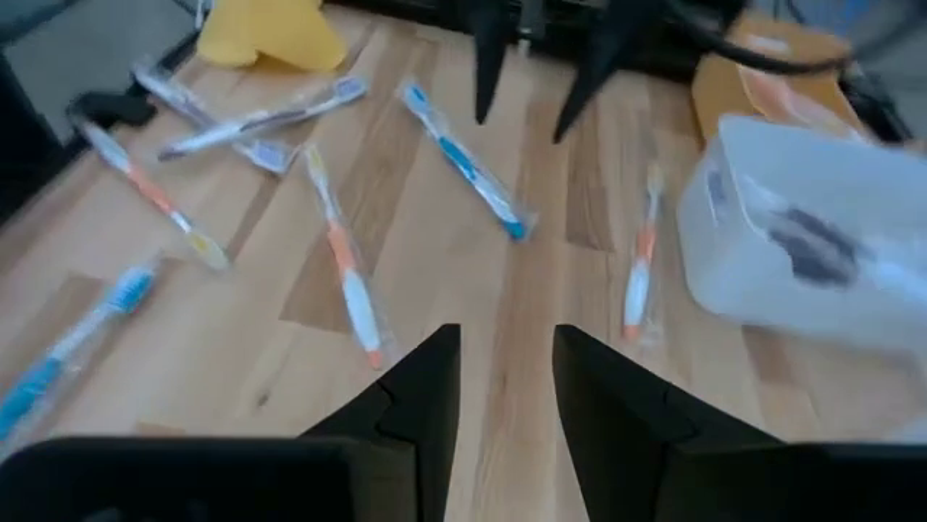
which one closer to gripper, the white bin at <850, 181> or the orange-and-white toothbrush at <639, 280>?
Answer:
The orange-and-white toothbrush
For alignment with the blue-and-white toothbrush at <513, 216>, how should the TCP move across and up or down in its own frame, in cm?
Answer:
2.7 centimeters to the right, then 3.9 centimeters down
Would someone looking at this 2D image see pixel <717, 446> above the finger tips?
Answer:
No
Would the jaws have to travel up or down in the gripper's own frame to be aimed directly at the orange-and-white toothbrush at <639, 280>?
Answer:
Down
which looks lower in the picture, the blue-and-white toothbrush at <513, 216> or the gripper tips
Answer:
The gripper tips
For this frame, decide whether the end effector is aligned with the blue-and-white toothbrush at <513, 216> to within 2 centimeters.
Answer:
No
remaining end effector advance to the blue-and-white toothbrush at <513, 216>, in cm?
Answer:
Around 25.7 centimeters
